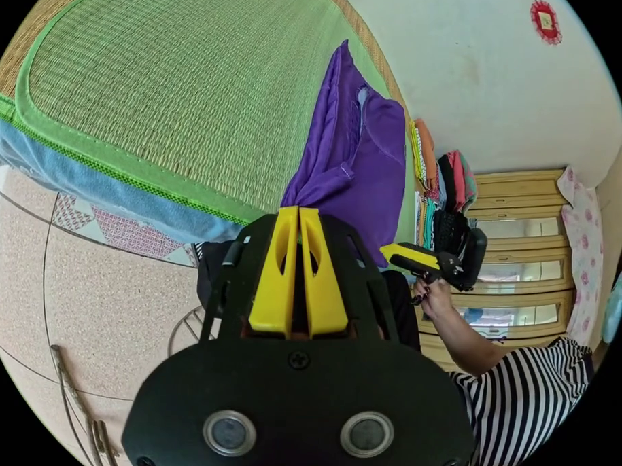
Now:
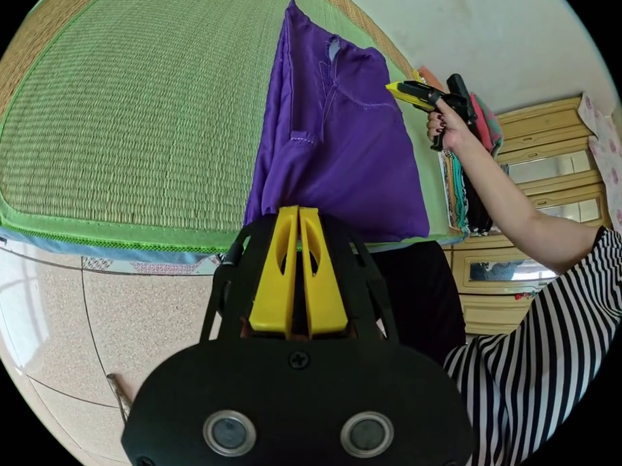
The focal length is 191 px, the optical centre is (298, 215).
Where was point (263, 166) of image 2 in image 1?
[306, 170]
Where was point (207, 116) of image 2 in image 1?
[268, 110]
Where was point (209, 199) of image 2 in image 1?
[258, 180]
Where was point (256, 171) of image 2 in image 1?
[299, 173]
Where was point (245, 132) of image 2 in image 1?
[290, 134]
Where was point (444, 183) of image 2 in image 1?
[416, 224]
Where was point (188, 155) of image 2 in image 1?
[248, 137]
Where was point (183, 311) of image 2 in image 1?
[144, 296]
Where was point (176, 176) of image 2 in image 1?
[236, 150]
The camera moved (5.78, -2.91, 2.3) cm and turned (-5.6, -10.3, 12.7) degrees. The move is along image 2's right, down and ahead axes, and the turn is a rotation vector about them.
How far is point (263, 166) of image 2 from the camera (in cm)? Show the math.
In image 1: (306, 170)
Lens distortion: small
Corrected for the turn = (306, 170) rotated by (5.6, 10.3, -12.7) degrees = (329, 144)
Disparity in x = 329 - 263 = 66 px
Pixels from centre = 329 - 298 = 31 px
Depth = (focal length * move right - pixels from centre * move ahead) / disparity = (191 * 5.78 - 31 * 2.3) / 66 = (1103.98 - 71.3) / 66 = 1032.68 / 66 = 15.6 cm
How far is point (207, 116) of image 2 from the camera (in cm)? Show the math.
In image 1: (268, 110)
Lens distortion: too large to triangulate
Estimated depth ≈ 15.0 cm
